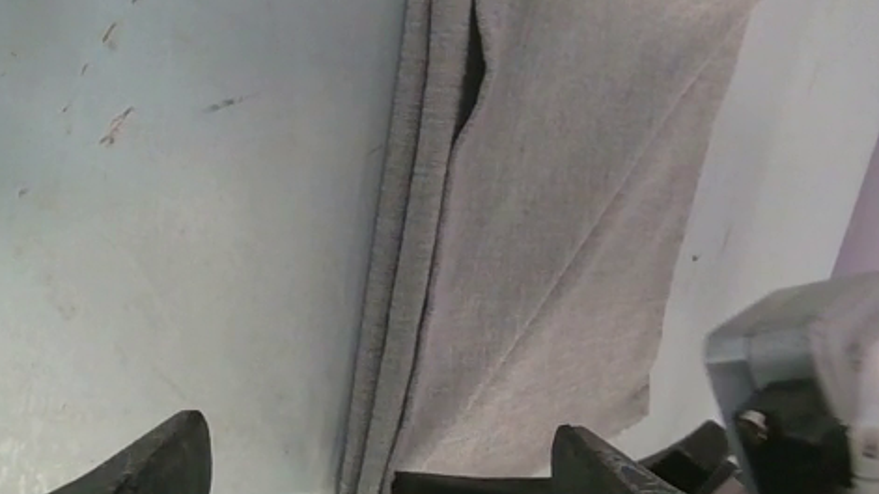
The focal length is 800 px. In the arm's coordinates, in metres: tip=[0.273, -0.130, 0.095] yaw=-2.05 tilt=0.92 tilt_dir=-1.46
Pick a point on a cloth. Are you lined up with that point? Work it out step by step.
Cloth: pixel (573, 15)
Where the gripper would land if lowered straight down: (124, 320)
Offset right in the picture ~ 0.197 m
Offset up in the picture ~ 0.068 m
Picture right, in the arm's axes = (cos(yaw), sin(yaw)) = (cos(-2.05), sin(-2.05)) = (-0.461, -0.887)
Picture up, in the arm's axes = (-sin(yaw), cos(yaw)) = (0.887, -0.461)
Move = offset right * picture right + offset up * picture up = 0.197 * (-0.461, -0.887) + 0.068 * (0.887, -0.461) = (-0.031, -0.206) m
New position = tip + move = (0.273, -0.130) + (-0.031, -0.206) = (0.242, -0.336) m
Length of the move = sqrt((-0.031)**2 + (-0.206)**2) = 0.208 m
Lined up (within 0.02 m)? 0.208 >= 0.02, so no
